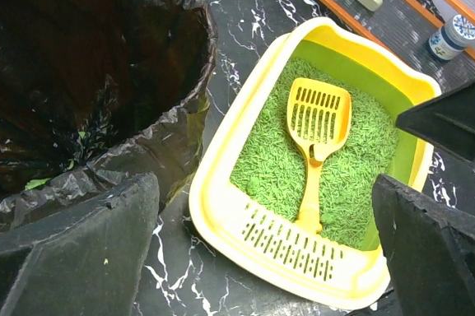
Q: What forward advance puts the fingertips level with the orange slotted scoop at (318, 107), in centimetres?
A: 32.2 cm more.
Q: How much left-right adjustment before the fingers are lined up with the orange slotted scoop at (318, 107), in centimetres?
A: 8.1 cm to the right, more or less.
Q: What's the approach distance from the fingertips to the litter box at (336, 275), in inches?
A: Around 2.3 in forward.
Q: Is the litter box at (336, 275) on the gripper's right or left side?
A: Right for the litter box at (336, 275).
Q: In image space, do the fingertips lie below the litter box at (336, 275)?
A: No.
